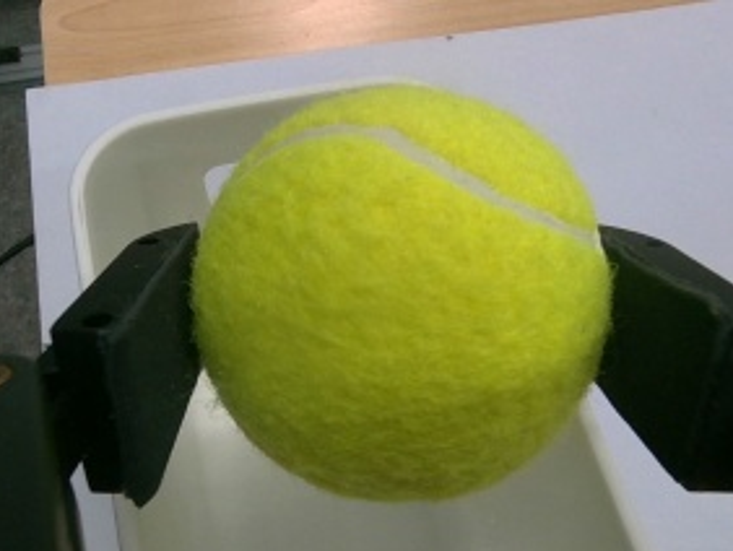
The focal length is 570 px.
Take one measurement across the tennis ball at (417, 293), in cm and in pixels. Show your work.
Actual span ≈ 6.8 cm
Endpoints: (193, 293), (609, 293)
Span in the image = 609 - 193 = 416 px
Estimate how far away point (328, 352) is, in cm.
8.0
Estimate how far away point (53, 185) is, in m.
0.237
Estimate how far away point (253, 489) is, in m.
0.196
